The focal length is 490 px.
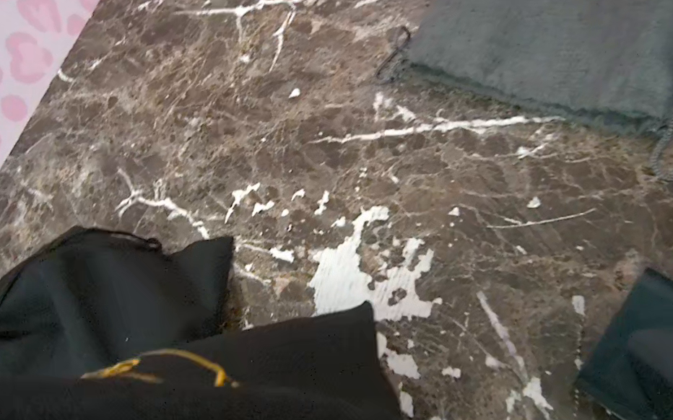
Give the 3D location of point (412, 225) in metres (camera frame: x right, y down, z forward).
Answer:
(0.055, 0.011, 0.362)

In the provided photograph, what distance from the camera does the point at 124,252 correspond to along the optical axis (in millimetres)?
374

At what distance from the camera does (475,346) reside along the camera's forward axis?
1.033ft

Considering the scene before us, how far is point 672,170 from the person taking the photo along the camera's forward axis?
0.32 m

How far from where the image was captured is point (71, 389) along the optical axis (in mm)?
94

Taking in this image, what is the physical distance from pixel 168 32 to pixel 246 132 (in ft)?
0.66

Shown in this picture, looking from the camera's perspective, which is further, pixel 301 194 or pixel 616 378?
pixel 301 194

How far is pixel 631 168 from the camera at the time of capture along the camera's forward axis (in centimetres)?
32.7

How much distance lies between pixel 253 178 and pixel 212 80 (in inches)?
5.24

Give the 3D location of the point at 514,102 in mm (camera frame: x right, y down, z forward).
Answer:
(131, -75, 369)

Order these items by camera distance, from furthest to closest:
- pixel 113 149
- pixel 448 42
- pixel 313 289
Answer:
pixel 113 149 > pixel 448 42 > pixel 313 289

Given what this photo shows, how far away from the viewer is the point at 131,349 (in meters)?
0.32

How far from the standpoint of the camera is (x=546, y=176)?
13.53 inches

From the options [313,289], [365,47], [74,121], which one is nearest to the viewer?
[313,289]

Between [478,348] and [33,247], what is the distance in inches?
17.76

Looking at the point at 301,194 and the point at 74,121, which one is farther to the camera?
the point at 74,121

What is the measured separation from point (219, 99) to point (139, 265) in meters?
0.19

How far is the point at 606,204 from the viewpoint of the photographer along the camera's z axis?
323 mm

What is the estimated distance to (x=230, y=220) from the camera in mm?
421

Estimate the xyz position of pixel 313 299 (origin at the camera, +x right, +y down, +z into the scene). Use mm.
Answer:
(-18, 63, 364)

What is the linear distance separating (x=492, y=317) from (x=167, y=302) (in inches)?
8.78

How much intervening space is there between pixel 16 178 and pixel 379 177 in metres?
0.44

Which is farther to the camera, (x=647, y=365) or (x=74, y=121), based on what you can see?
(x=74, y=121)
